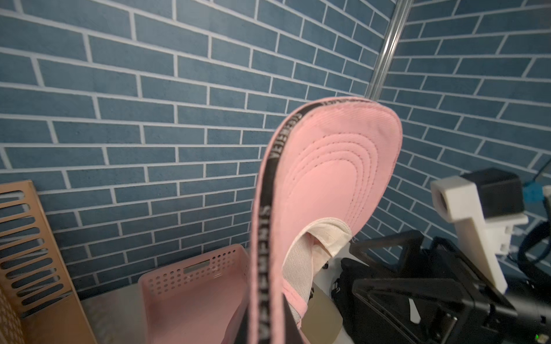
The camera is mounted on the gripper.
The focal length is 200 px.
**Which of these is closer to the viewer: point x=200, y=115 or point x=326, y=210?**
Pretty sure it's point x=326, y=210.

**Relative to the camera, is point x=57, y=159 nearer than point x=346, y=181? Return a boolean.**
False

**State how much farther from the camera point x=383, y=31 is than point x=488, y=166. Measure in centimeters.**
It's 12.8 cm farther away.

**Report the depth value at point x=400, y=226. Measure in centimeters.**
67.3 cm from the camera.

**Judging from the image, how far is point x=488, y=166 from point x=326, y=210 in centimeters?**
About 62.2 cm apart.

